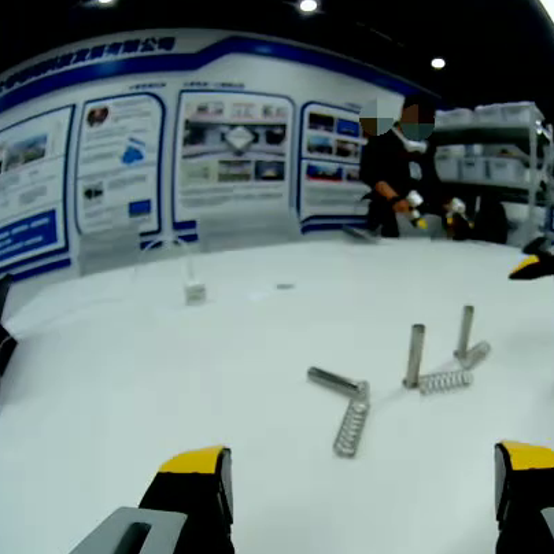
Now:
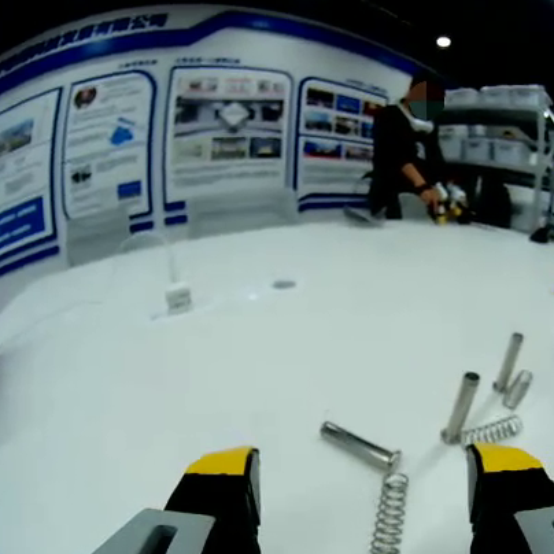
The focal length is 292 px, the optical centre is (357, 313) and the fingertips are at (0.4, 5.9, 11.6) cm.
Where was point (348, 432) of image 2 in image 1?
[328, 373]
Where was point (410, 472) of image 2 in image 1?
[374, 403]
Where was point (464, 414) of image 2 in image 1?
[418, 363]
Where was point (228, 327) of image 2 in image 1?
[236, 314]
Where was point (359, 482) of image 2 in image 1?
[333, 407]
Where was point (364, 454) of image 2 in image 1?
[339, 389]
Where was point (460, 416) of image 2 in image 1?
[415, 364]
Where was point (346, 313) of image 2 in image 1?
[336, 305]
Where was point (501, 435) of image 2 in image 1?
[453, 383]
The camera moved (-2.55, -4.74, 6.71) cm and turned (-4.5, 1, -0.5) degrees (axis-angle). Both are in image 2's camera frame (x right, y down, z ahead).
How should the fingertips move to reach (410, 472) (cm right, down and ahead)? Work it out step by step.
Match in image 1: (374, 403)
Lens distortion: too large to triangulate
Depth ≈ 16.5 cm
Right of the camera ≈ 3.4 cm
Down from the camera ≈ 10.2 cm
Offset = (right, down, depth) - fingertips = (3.4, 10.2, 16.5) - (0.4, 5.9, 11.6) = (3.0, 4.3, 4.9) cm
Between the fingers? no
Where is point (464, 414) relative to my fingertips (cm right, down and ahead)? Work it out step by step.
Match in image 1: (418, 363)
Lens distortion: too large to triangulate
Depth ≈ 17.7 cm
Right of the camera ≈ 7.1 cm
Down from the camera ≈ 6.8 cm
Offset = (right, down, depth) - fingertips = (7.1, 6.8, 17.7) - (0.4, 5.9, 11.6) = (6.7, 0.9, 6.1) cm
Between the fingers? no
